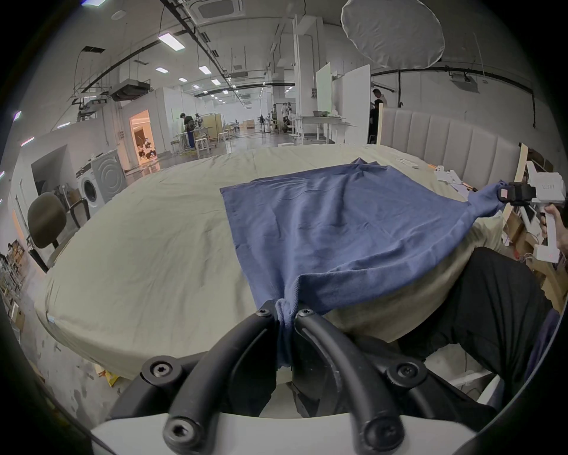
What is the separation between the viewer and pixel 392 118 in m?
0.954

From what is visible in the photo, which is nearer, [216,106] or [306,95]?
[306,95]

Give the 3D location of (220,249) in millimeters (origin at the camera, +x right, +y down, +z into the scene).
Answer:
(-106, 36, 265)

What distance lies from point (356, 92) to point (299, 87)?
10.192ft

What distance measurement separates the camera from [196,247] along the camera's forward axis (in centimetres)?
27.1

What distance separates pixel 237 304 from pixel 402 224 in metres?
0.292

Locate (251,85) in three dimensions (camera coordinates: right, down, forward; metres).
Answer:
(-1.394, -6.022, 5.374)

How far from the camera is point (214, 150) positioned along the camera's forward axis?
433.1cm

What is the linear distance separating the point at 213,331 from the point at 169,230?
0.865ft

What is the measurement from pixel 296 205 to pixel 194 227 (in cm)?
21.9

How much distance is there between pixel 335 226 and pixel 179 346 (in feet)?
0.926

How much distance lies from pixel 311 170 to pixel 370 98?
111.73 inches

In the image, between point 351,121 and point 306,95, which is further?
point 306,95

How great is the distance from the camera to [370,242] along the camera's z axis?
0.771 feet

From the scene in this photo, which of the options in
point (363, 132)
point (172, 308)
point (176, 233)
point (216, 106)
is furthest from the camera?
point (216, 106)

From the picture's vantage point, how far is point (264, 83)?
5404 millimetres

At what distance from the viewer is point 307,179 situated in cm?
46.1

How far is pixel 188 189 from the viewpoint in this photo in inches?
20.08

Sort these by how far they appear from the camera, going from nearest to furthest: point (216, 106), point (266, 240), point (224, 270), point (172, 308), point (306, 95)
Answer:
point (172, 308) → point (224, 270) → point (266, 240) → point (306, 95) → point (216, 106)

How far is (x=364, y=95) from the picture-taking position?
2.142 metres

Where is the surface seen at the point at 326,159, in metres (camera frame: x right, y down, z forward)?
(0.194, -0.315, 0.713)

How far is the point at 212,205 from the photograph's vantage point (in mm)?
396
